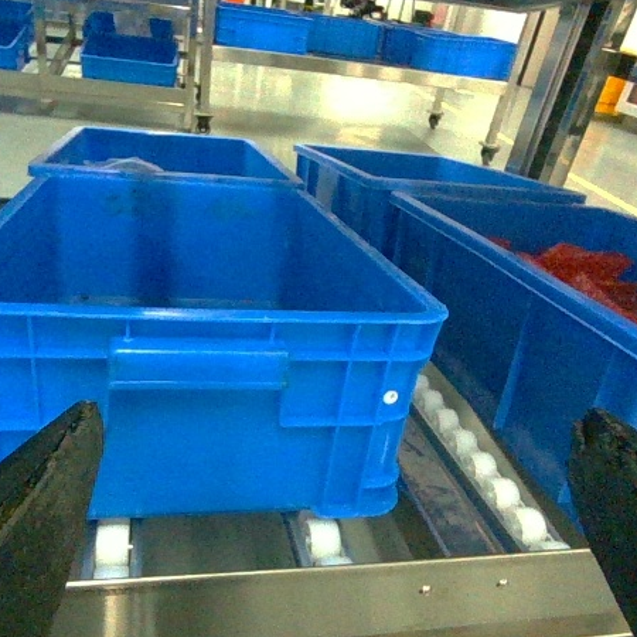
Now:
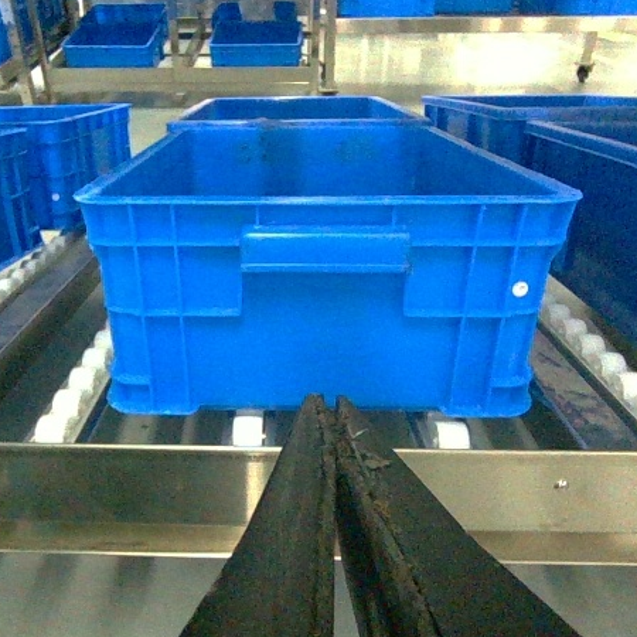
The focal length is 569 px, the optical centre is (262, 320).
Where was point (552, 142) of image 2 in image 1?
[415, 218]
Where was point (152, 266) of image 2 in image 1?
[4, 377]
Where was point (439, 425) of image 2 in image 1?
[311, 525]
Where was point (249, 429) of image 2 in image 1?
[114, 541]
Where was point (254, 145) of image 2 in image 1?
[124, 196]
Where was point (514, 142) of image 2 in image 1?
[380, 210]
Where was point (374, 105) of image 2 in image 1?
[249, 151]
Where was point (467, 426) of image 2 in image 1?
[338, 525]
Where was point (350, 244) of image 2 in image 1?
[227, 362]
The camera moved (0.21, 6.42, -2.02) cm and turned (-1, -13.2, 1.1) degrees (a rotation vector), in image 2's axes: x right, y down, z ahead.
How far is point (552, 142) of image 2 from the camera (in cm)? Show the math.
Same point in image 1: (415, 218)
Lens distortion: small
Without the rotation = (415, 218) rotated by (1, 13.2, -1.1) degrees = (566, 193)
Parallax in y = 193 − 142 = 51 px
Pixels from centre = 193 − 320 = -127 px
Depth = (focal length × move down − pixels from centre × move ahead) ÷ parallax = (569 × 6.42 − (-127) × (-2.02)) ÷ 51 = (3652.98 − 256.54) ÷ 51 = 3396.44 ÷ 51 = 66.6 cm
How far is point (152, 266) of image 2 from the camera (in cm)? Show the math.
Same point in image 1: (4, 377)
Lens distortion: small
Without the rotation = (4, 377) rotated by (1, 13.2, -1.1) degrees = (151, 367)
Parallax in y = 367 − 266 = 101 px
Pixels from centre = 367 − 320 = 47 px
Depth = (focal length × move down − pixels from centre × move ahead) ÷ parallax = (569 × 6.42 − 47 × (-2.02)) ÷ 101 = (3652.98 − (-94.94)) ÷ 101 = 3747.92 ÷ 101 = 37.1 cm
